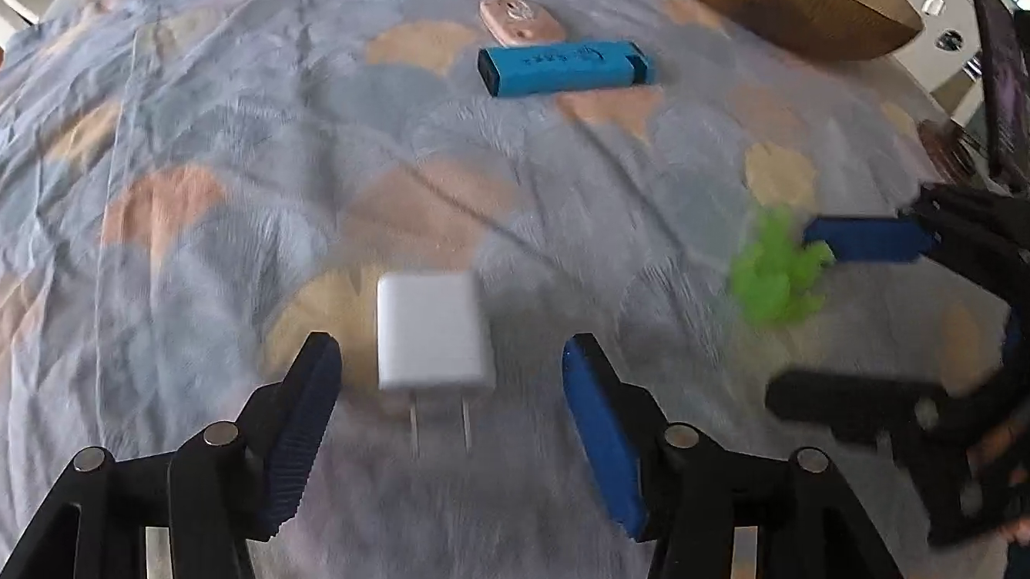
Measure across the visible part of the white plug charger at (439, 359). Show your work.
Real span ≈ 2.6 cm
Endpoints: (378, 361), (493, 358)
Span in pixels = √((493 - 378)² + (361 - 358)²) = 115 px
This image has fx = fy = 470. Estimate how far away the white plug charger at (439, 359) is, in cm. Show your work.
Distance = focal length · real span / span in pixels = 470 · 2.6 / 115 = 10.6 cm
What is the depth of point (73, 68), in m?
0.21
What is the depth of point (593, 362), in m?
0.10
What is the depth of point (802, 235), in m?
0.16
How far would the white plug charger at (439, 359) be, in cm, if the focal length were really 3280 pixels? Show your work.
Distance = focal length · real span / span in pixels = 3280 · 2.6 / 115 = 74.2 cm
